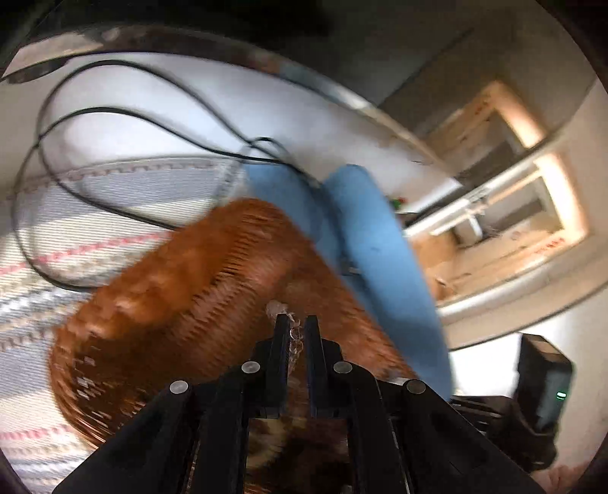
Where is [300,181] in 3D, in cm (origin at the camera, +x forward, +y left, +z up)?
(31.7, 0.0, 11.0)

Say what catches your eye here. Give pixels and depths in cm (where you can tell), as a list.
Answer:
- striped cloth (95, 212)
- brown wicker basket (159, 288): 11.5 cm

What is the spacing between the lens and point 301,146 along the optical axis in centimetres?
29.0

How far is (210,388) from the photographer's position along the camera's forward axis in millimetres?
71

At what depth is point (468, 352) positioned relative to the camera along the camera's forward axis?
144.5 cm

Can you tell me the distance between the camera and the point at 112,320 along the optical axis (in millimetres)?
87

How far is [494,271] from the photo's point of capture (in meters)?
2.450

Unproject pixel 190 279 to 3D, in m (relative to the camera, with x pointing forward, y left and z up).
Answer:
(0.140, 0.070, -0.012)

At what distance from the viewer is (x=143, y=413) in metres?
0.050

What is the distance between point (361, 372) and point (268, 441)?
119mm

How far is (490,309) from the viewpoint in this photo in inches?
66.77

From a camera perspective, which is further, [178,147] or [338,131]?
[338,131]

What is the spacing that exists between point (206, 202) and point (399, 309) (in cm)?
25.8

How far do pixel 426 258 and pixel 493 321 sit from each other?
1.218m

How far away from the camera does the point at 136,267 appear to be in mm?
98

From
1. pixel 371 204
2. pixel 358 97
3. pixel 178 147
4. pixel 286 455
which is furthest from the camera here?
pixel 371 204

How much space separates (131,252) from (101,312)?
0.285 feet

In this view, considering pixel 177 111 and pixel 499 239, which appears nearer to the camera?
pixel 177 111
